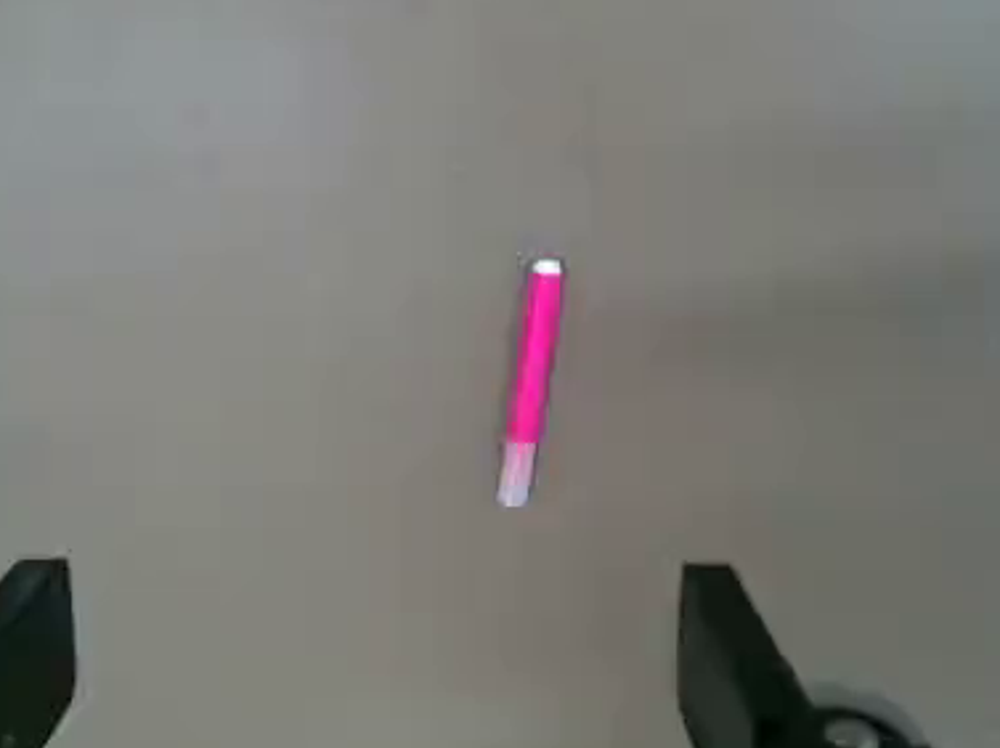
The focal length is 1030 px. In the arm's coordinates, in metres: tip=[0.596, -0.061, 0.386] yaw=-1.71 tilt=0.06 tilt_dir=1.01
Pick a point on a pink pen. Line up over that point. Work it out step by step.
Pink pen: at (542, 311)
Spot straight below the gripper: (475, 267)
Error right in the image ≈ 0.034 m
Error up in the image ≈ -0.021 m
Image right, in the arm's axes = (cos(yaw), sin(yaw)) = (cos(-1.71), sin(-1.71)) = (-0.139, -0.990)
Image up, in the arm's axes = (-sin(yaw), cos(yaw)) = (0.990, -0.139)
Move = error right * image right + error up * image up = 0.034 * (-0.139, -0.990) + (-0.021) * (0.990, -0.139) = (-0.026, -0.031) m
New position = tip + move = (0.596, -0.061) + (-0.026, -0.031) = (0.570, -0.092) m
Length of the move = sqrt((-0.026)^2 + (-0.031)^2) = 0.040 m
Lined up already (within 0.02 m)? 0.040 >= 0.02, so no
